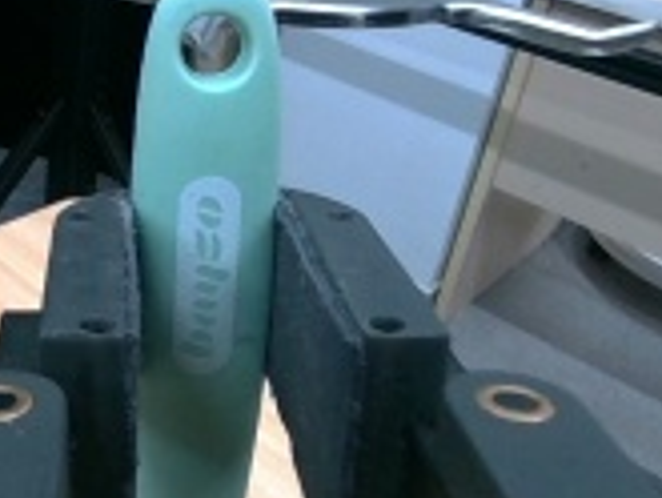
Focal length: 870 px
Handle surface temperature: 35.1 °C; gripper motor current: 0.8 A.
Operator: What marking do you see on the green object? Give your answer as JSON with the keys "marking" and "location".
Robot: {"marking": "a pale, rounded oblong patch with lettering running lengthwise", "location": "along the middle of the handle, below the hole"}
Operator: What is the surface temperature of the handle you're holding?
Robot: The handle's surface temperature is 35.1 °C.
Operator: Need depth of the mint handle at 202,331 from the camera. (Unit: cm) Answer in JSON.
Robot: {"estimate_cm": 10.7}
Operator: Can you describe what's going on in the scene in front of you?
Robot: My two dark gripper jaws are on either side of an upright mint green handle with a round hole near its top. Behind it are a shiny bent metal bar, pale panels and a grey floor. A bit of light wood-coloured surface shows at the lower left and between the jaws.
Operator: In terms of depth, which comes first from the camera: the spot at 34,271 or the spot at 326,351? Answer in JSON.
Robot: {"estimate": "spot at 326,351"}
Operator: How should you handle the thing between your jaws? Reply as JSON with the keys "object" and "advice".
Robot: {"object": "mint green handle with a hole at its end", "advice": "Keep a firm, even grip on both sides so the smooth handle doesn't twist or slip, and move it slowly clear of nearby surfaces."}
Operator: Which one is deeper in the image, the spot at 451,74 or the spot at 391,291? Answer in JSON.
Robot: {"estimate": "spot at 451,74"}
